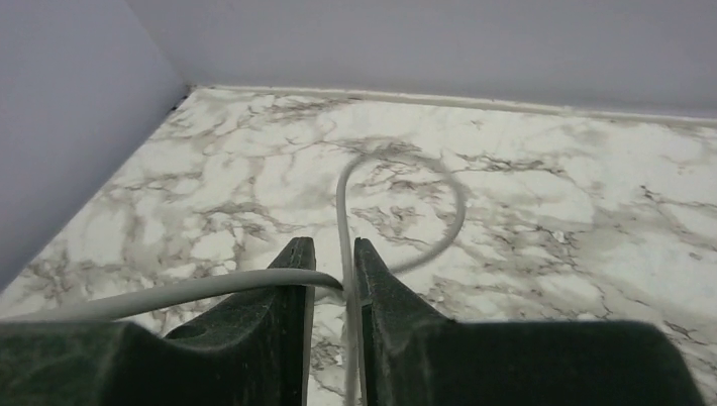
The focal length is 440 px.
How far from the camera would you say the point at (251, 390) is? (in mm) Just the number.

61

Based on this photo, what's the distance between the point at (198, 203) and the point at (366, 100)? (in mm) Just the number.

247

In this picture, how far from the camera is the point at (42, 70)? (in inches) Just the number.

23.0

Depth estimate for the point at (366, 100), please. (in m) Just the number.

0.564

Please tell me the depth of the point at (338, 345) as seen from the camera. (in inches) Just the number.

14.3

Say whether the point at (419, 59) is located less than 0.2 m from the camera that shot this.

No.

